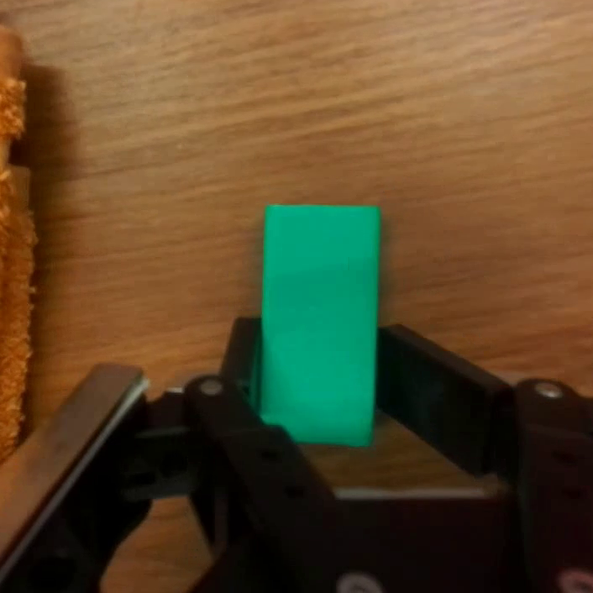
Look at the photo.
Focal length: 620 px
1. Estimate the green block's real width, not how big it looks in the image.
roughly 30 millimetres
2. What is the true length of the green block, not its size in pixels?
roughly 63 millimetres
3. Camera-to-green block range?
roughly 164 millimetres
